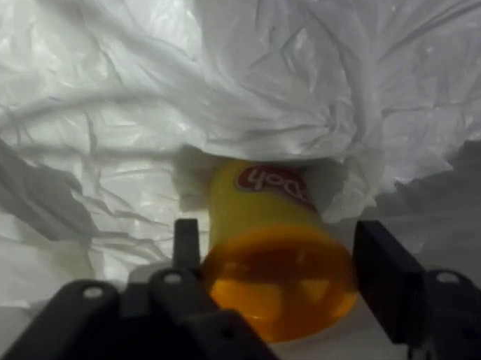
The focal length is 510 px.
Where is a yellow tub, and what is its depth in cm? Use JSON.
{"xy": [257, 207], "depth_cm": 16.7}
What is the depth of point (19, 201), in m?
0.203
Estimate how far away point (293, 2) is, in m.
0.159
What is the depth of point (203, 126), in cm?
18.2
